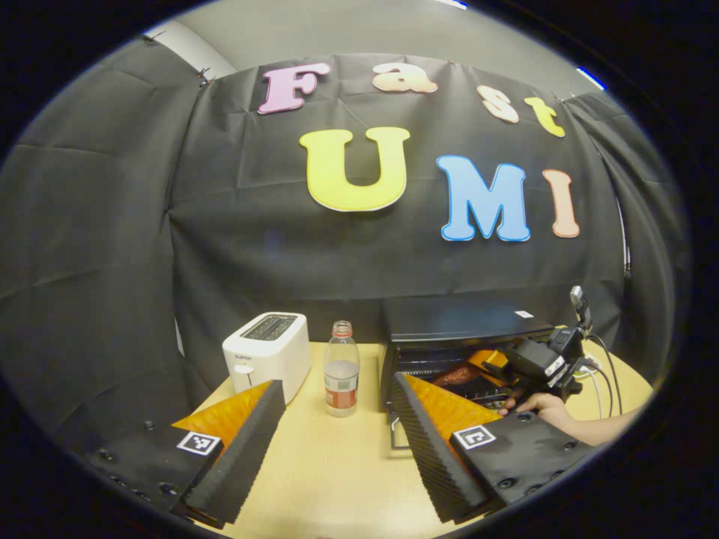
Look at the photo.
Q1. Is it point (254, 436) or point (295, 131) that's closer to the camera?
A1. point (254, 436)

Q2. Is point (300, 329) more distant from the camera than 65cm?
A2. no

Q3. Who is nearer to the camera, point (446, 203) or point (516, 324)?
A3. point (516, 324)

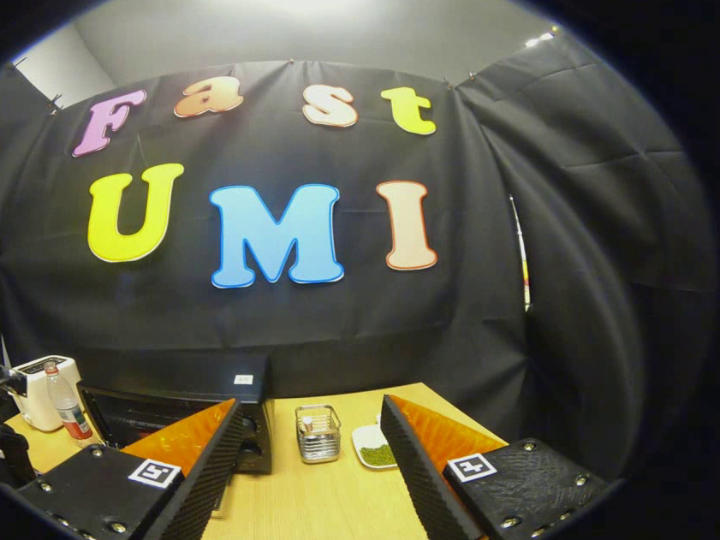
Q4. Is it point (504, 274) or point (131, 320) that's closer to the camera?
A4. point (131, 320)

Q5. Is point (323, 285) more distant from the camera than 41cm?
A5. yes

Q6. Who is nearer to the camera, point (163, 466) or point (499, 317)?
A6. point (163, 466)

